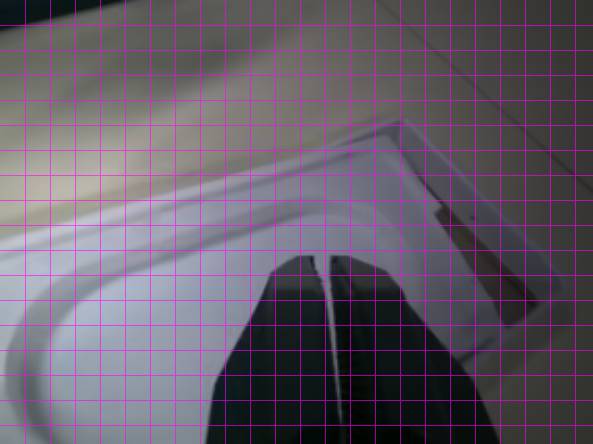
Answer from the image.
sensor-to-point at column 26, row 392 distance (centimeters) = 13
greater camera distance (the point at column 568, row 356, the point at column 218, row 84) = point at column 218, row 84
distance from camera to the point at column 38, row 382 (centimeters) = 13
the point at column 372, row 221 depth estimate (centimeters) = 19
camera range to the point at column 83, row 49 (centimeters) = 25
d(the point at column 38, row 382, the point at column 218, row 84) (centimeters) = 16
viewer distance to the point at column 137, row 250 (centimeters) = 16
